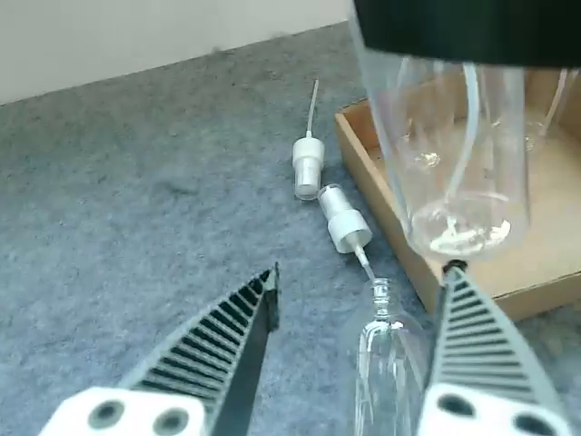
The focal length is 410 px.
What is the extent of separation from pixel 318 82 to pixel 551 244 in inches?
8.77

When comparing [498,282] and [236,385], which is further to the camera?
[498,282]

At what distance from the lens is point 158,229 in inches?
11.25

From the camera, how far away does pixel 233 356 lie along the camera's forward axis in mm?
94

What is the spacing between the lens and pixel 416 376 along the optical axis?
19.8 centimetres

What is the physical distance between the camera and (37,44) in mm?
392

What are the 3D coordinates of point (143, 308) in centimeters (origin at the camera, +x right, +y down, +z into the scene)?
(-8.8, 5.5, 24.8)

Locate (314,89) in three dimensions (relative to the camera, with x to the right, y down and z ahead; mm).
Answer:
(21, -111, 353)

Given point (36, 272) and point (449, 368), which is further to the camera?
point (36, 272)

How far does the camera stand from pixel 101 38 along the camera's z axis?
1.304ft

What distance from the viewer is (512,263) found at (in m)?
0.224

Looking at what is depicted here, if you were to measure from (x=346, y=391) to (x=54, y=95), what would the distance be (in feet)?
1.338

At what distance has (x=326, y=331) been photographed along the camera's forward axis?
219mm

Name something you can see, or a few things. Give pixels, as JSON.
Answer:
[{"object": "topless clear bottle", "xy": [382, 364]}, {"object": "box wall", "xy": [382, 183]}]

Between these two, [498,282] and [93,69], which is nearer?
[498,282]

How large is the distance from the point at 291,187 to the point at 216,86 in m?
0.154

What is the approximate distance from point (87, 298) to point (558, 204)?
0.292 meters

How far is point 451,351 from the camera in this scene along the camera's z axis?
0.087 m
